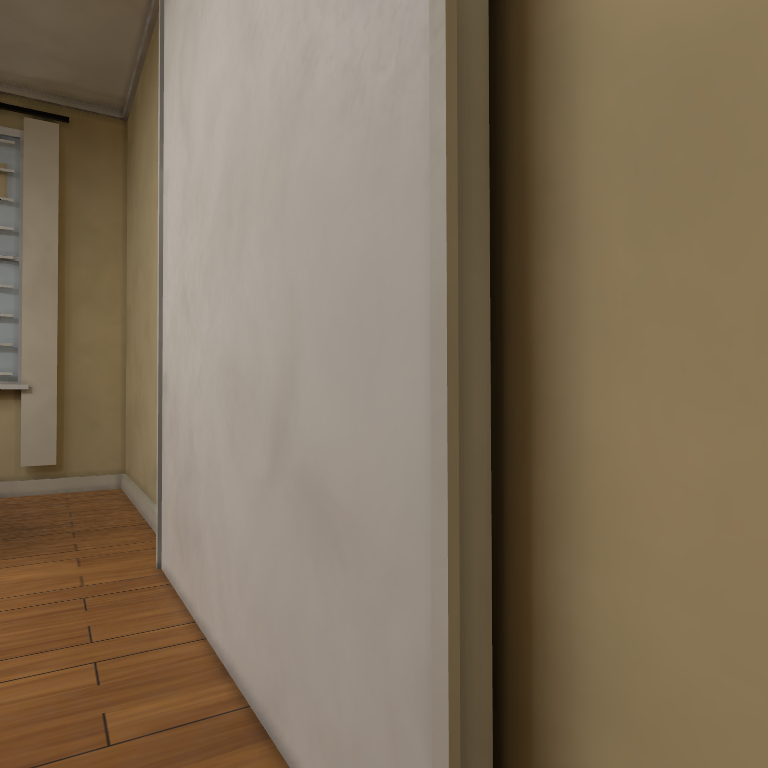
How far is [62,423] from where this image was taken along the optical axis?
3.882 m

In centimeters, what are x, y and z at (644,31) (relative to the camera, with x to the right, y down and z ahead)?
(24.1, -32.6, 52.7)

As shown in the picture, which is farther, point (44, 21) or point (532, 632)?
point (44, 21)

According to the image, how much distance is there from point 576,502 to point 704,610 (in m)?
0.149

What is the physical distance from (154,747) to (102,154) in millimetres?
4067

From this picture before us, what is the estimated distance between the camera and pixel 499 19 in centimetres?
69.9

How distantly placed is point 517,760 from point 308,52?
1.077 m

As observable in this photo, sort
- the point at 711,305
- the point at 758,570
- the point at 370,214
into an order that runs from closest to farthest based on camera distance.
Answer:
the point at 758,570 → the point at 711,305 → the point at 370,214

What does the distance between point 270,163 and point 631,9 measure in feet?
2.448

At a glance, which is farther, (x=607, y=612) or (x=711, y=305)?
(x=607, y=612)

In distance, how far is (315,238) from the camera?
3.049 feet

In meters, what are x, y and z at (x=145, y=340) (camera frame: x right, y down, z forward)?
(-1.367, -0.249, 3.269)

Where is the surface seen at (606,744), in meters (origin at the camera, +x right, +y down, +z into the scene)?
(0.217, 0.352, 0.557)

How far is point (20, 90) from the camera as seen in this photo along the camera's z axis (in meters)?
3.766

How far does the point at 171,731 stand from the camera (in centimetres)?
111.9

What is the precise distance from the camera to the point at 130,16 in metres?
3.074

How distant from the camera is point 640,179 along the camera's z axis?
530 millimetres

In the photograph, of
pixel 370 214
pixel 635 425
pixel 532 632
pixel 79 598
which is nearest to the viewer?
pixel 635 425

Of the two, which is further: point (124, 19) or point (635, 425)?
point (124, 19)

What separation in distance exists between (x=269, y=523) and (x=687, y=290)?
2.834 ft

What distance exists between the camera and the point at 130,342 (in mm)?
3877

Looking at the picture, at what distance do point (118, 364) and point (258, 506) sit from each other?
3344mm

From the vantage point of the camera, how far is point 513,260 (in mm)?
674
